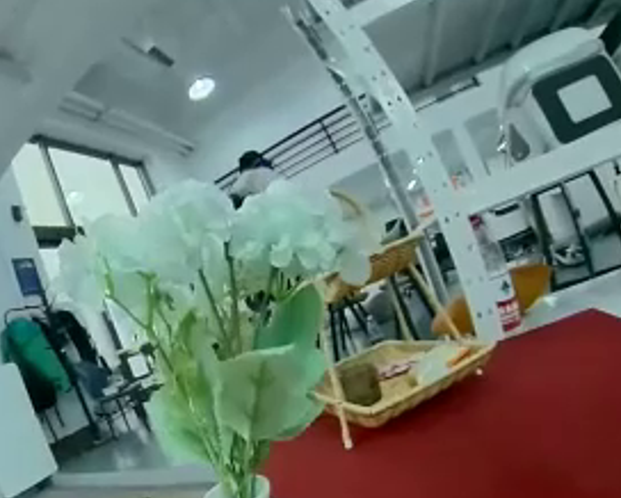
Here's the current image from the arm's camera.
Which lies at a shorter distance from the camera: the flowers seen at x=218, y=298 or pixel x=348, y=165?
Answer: the flowers seen at x=218, y=298
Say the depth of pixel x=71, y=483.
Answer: 1.68 metres
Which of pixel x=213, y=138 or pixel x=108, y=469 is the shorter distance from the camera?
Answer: pixel x=108, y=469
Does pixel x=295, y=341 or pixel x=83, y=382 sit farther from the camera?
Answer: pixel x=83, y=382
